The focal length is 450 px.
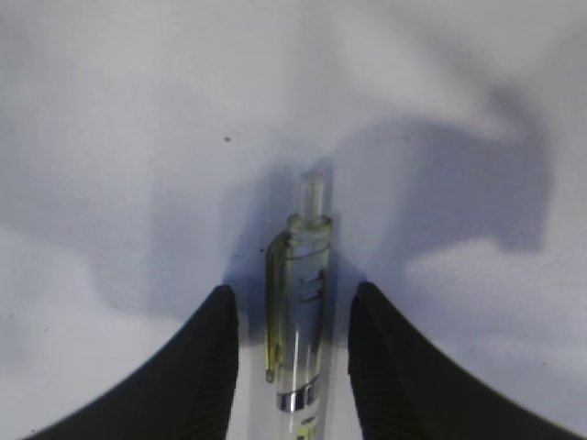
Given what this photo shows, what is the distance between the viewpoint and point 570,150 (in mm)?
104

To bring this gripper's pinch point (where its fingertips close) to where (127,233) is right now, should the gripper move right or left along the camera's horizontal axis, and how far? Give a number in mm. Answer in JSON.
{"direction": "left", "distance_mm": 42}

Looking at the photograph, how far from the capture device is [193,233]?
4.53 inches

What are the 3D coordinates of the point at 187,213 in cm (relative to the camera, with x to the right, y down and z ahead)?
(-2.7, 0.3, 11.3)

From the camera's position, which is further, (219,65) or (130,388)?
(219,65)

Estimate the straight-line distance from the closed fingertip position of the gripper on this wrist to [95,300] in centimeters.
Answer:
5.3

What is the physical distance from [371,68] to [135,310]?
88 mm

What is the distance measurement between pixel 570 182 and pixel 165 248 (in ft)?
0.33

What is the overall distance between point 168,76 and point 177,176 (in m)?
0.02

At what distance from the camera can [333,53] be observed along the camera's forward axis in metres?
0.10

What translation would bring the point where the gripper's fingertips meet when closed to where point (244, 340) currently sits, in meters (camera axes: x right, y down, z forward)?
(-0.013, 0.013, 0.003)

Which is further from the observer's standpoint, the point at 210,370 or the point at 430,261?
the point at 430,261

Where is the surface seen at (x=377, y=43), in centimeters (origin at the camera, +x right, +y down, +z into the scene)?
(1.8, -3.5, 9.9)

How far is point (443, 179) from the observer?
0.11m

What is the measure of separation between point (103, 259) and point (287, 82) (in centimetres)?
6.7

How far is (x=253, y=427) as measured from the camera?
13.3 cm

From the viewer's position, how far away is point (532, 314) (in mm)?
117

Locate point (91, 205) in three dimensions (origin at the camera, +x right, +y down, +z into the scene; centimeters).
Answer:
(-5.1, 0.1, 11.4)

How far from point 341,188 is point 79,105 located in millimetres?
65

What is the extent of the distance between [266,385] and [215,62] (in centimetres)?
8.7

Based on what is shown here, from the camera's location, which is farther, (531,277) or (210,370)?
(531,277)

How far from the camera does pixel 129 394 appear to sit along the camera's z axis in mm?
71

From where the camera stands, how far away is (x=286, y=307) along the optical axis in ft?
0.36

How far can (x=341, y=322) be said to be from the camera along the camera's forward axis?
0.12 m

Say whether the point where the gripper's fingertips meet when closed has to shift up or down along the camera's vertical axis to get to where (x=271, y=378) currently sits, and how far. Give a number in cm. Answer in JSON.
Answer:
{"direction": "down", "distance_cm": 2.1}
